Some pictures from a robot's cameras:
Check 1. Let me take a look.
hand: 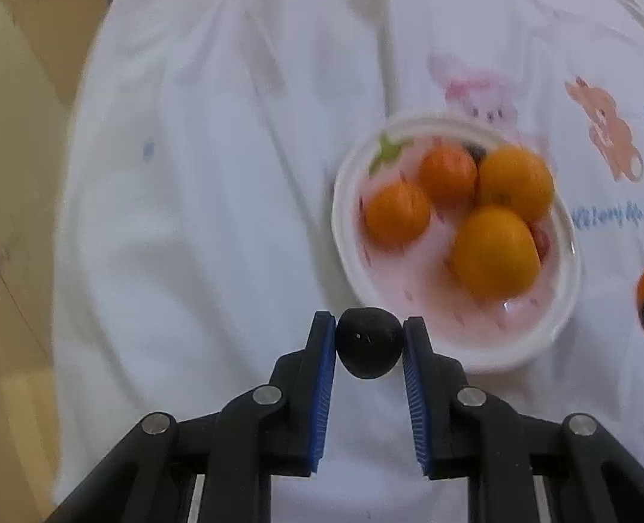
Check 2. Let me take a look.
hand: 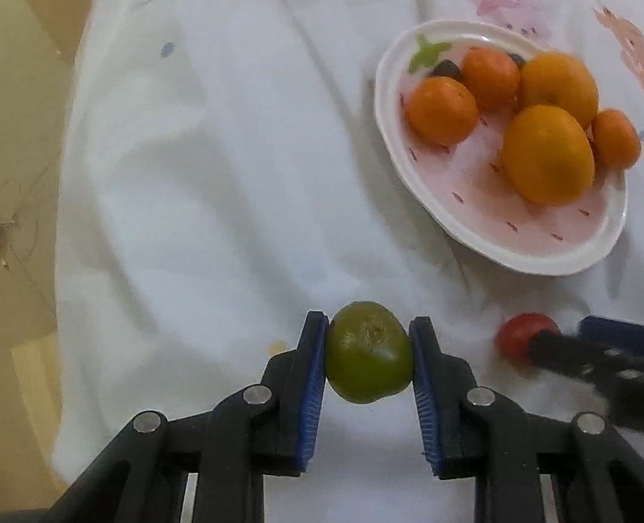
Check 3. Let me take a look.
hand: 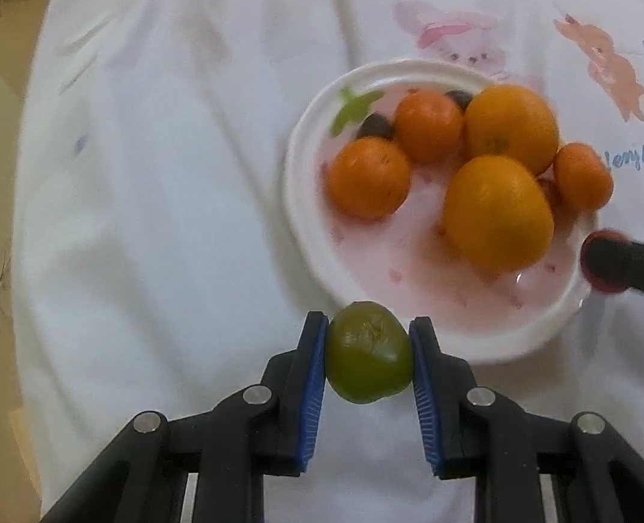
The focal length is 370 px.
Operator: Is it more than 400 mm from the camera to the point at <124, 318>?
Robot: No.
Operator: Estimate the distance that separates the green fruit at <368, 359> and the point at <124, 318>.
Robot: 122 mm.
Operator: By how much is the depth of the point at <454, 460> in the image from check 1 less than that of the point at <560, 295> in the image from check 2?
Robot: 132 mm.
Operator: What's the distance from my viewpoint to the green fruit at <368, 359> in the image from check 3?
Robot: 104 mm.
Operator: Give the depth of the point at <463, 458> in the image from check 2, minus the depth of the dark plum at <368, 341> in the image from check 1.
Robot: -53 mm.
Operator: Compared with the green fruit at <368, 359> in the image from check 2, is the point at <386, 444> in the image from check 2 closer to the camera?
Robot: No.
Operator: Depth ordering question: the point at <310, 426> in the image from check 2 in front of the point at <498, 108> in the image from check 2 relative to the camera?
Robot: Yes.
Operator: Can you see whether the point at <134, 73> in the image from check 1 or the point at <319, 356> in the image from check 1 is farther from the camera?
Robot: The point at <134, 73> in the image from check 1.
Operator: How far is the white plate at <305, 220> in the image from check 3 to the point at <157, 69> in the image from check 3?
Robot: 154 mm.
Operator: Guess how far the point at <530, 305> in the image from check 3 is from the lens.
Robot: 182 mm.
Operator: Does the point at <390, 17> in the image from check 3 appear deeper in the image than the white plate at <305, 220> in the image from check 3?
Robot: Yes.
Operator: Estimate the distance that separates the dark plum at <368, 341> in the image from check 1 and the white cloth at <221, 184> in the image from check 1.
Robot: 155 mm.
